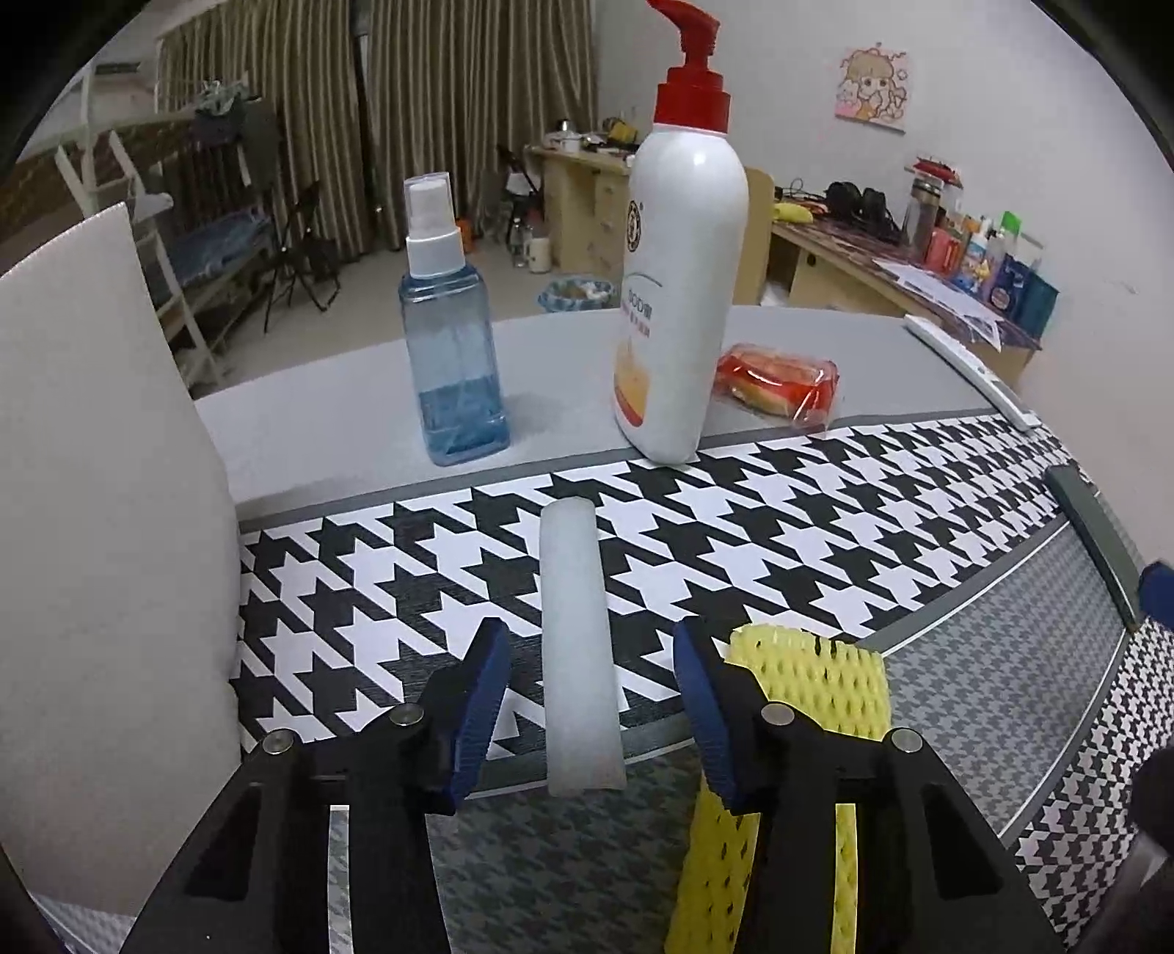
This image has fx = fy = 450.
**Question:** After the blue spray bottle at (452, 346) and the red wrapped snack trade places, the red wrapped snack ends up on which side of where it started in the image, right or left?
**Answer:** left

**Question:** Would someone who claims the red wrapped snack lies left of the image centre be mistaken?
**Answer:** yes

**Question:** Would `dist(the white pump bottle at (679, 287)) > dist(the red wrapped snack)` evaluate to true, with dist measured from the camera?
**Answer:** no

**Question:** Cutting the photo along a vertical line between the white pump bottle at (679, 287) and the blue spray bottle at (452, 346), which half, right or left, would the white pump bottle at (679, 287) end up in?
**Answer:** right

